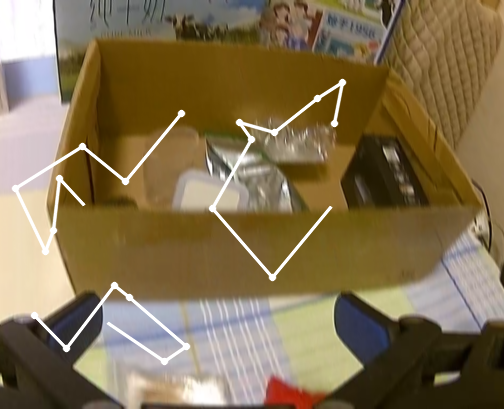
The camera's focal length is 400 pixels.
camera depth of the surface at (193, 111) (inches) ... 17
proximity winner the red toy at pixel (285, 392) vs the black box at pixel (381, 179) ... red toy
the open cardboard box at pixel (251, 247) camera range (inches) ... 11
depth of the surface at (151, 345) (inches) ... 12
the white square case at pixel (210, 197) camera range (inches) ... 14
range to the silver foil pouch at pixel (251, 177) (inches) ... 15
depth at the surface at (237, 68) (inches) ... 15
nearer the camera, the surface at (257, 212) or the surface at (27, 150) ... surface at (257, 212)
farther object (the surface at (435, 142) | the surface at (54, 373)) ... surface at (435, 142)
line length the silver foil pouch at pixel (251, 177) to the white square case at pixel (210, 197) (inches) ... 2
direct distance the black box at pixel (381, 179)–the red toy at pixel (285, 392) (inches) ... 8
